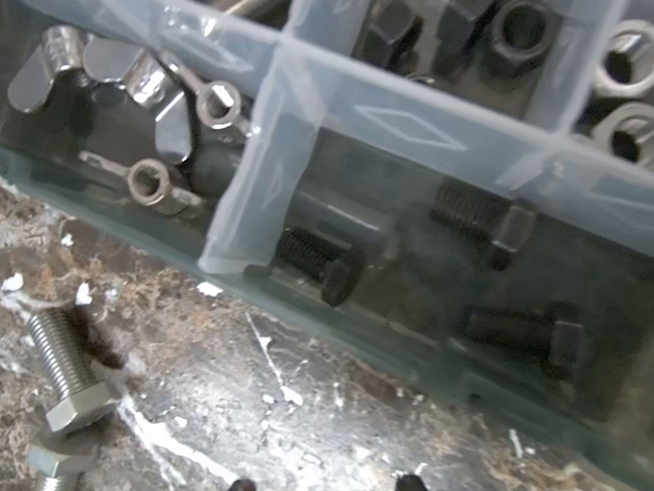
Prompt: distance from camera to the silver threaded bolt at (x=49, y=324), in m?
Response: Depth: 0.167 m.

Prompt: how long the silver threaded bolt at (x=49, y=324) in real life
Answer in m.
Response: That's around 0.038 m.

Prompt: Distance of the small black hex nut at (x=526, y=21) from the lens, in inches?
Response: It's 5.3 in away.

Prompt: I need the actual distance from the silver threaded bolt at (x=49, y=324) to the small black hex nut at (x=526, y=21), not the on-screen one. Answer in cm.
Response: Around 22.0 cm.

